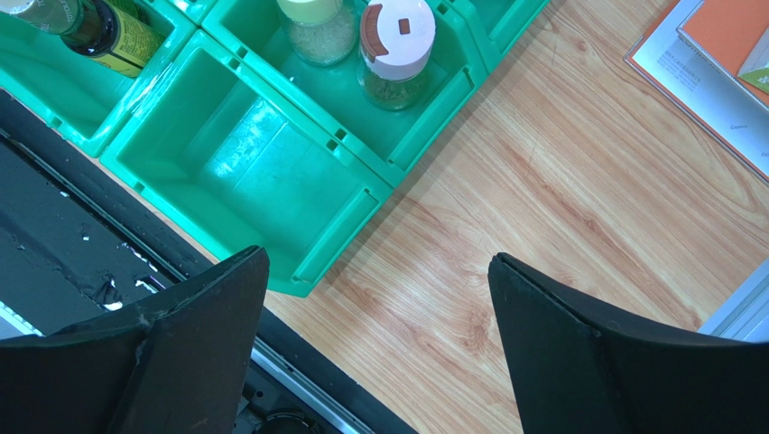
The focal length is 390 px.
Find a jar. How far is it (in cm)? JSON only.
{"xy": [396, 20], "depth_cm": 23.8}
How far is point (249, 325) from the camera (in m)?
0.130
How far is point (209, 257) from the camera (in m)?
0.365
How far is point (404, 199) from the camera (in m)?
0.356
